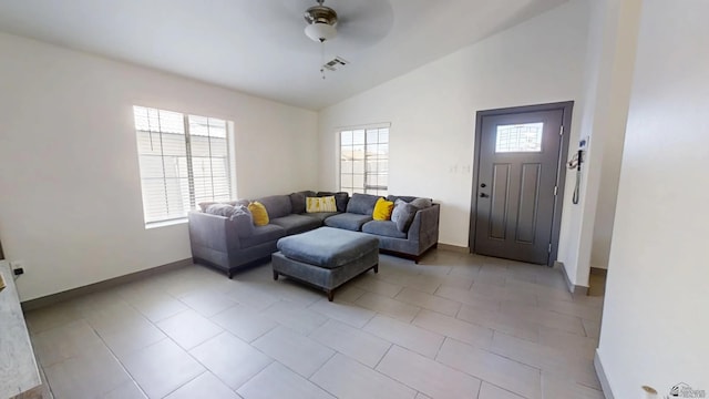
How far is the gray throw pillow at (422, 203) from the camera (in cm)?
398.4
